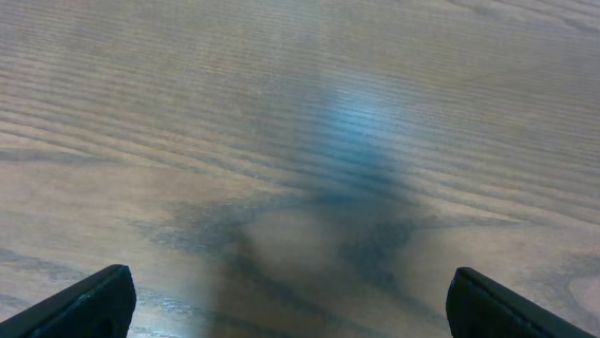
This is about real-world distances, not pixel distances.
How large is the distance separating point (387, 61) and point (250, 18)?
110 mm

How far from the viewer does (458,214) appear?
0.214m

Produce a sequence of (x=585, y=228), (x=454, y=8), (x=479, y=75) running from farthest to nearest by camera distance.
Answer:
1. (x=454, y=8)
2. (x=479, y=75)
3. (x=585, y=228)

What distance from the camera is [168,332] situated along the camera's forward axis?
0.562 ft

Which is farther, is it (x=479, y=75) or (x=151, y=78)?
(x=479, y=75)

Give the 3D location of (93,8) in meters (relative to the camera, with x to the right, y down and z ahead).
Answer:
(-0.157, -0.122, 0.252)

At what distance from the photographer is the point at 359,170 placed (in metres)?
0.219

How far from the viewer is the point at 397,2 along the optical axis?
286mm

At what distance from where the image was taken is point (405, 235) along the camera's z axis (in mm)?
205

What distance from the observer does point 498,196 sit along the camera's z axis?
22.1 cm

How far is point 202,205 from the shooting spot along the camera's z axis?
199 mm

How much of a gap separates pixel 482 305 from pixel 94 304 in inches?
3.55

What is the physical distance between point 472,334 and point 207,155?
16.9 centimetres

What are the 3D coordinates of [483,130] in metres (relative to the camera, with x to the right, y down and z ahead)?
(0.127, -0.027, 0.242)

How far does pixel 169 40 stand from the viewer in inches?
9.68

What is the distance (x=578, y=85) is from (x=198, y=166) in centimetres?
28.9

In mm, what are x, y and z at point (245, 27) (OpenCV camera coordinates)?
(-42, -108, 258)

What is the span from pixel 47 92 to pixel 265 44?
0.152 meters

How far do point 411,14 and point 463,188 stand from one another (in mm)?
152

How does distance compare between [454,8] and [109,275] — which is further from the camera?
[454,8]

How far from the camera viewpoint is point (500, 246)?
208 mm

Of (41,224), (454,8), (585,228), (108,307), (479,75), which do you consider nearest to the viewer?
(108,307)

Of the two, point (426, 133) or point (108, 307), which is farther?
point (426, 133)
